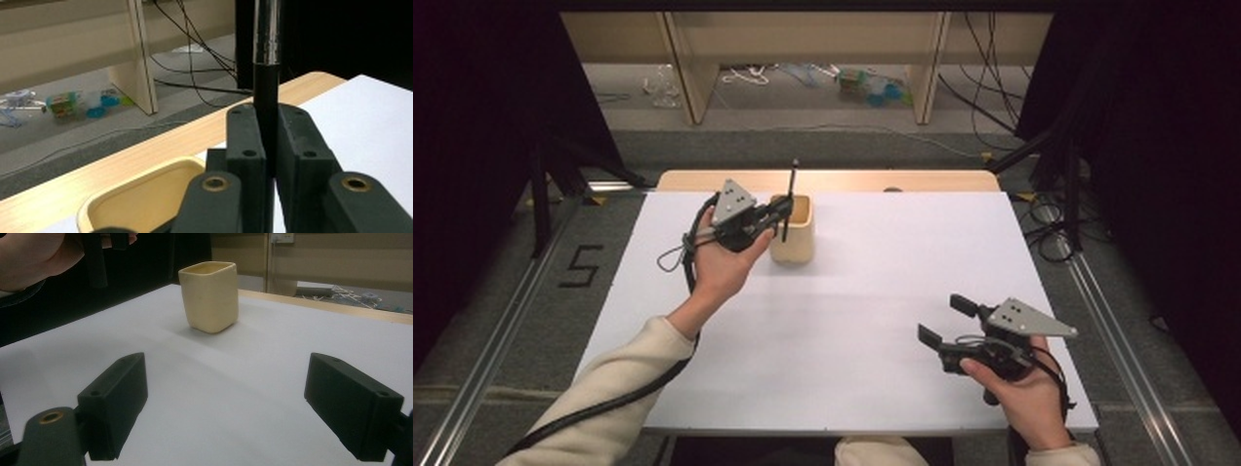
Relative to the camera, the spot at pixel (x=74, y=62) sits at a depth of 5 ft.
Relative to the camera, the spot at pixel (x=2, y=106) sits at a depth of 7 ft.
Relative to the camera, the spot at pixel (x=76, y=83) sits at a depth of 7 ft.
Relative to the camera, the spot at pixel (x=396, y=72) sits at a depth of 3 ft.
